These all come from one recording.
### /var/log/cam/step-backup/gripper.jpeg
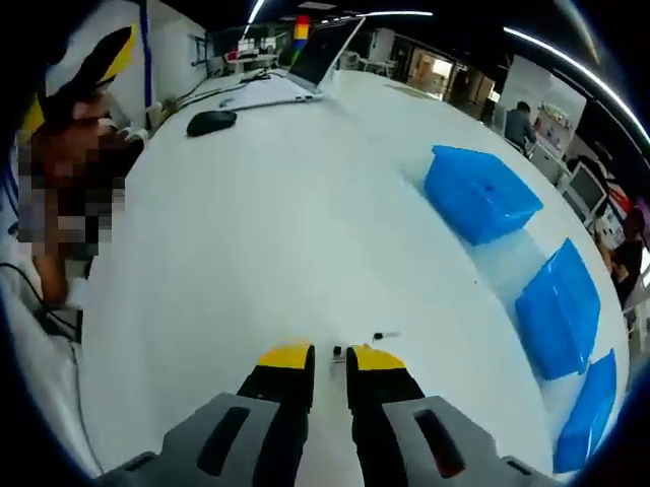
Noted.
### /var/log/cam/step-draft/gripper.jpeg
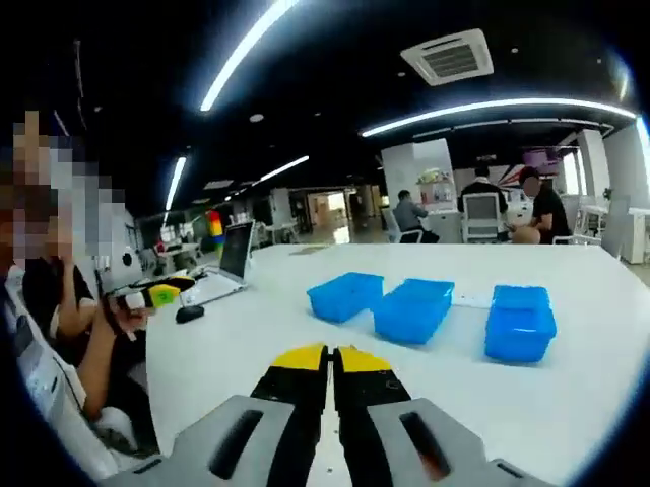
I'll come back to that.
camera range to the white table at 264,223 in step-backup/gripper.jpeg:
18 centimeters
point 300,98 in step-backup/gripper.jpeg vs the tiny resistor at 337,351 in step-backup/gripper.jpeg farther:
Point 300,98 in step-backup/gripper.jpeg
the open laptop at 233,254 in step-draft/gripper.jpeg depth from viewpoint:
87 centimeters
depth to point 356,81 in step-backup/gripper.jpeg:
74 centimeters
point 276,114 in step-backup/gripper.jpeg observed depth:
36 centimeters
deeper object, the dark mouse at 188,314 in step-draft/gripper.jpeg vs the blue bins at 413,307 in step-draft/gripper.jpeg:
The dark mouse
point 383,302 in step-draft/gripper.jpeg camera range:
41 centimeters
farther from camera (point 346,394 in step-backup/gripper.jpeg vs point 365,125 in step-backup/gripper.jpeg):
Point 365,125 in step-backup/gripper.jpeg
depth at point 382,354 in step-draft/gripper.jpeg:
31 centimeters
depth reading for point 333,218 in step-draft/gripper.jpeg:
475 centimeters
